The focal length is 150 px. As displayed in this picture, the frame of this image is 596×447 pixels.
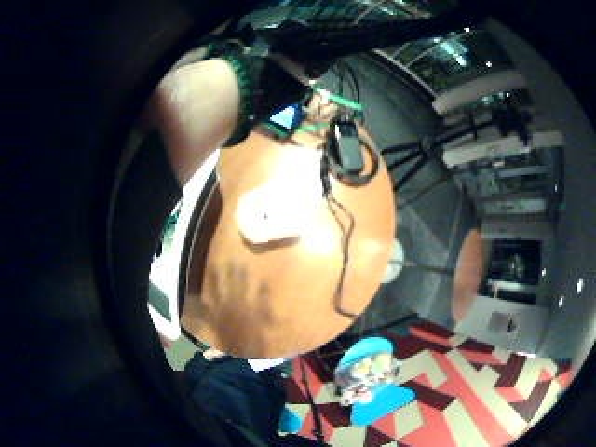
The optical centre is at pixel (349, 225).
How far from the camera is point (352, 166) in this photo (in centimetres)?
31.5

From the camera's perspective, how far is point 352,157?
316 millimetres

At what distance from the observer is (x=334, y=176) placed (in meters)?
0.326

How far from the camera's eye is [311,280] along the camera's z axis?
0.309 m

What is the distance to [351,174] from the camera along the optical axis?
32.4cm

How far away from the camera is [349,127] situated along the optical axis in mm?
315

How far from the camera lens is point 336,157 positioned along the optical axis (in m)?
0.319

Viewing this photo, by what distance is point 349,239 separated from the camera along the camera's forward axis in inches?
13.05

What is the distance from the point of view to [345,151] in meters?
0.310
